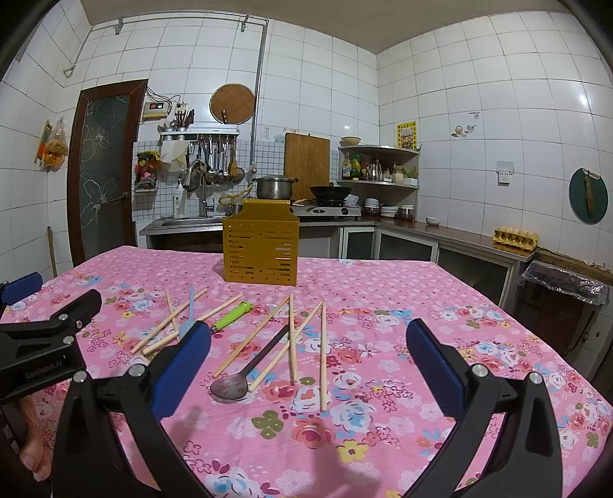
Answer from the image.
> Farther one, the green-handled fork @ column 229, row 316 or the spot at pixel column 436, row 67? Answer in JSON.
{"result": "spot at pixel column 436, row 67"}
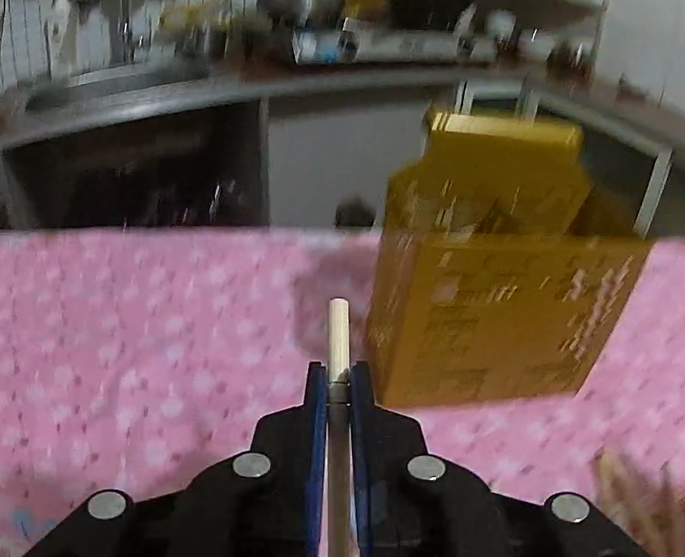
> Farther one, the tablecloth @ column 73, row 356 or the yellow basket @ column 501, row 311? Answer in JSON.
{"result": "tablecloth"}
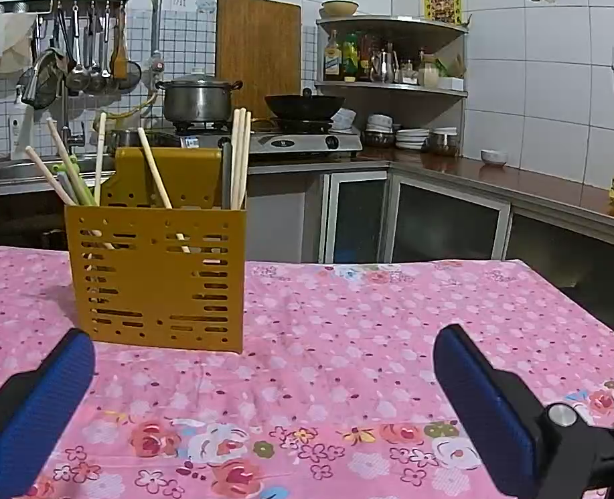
> Farther one, the spot at pixel column 54, row 59 or the spot at pixel column 259, row 52? Answer in JSON.
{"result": "spot at pixel column 259, row 52"}
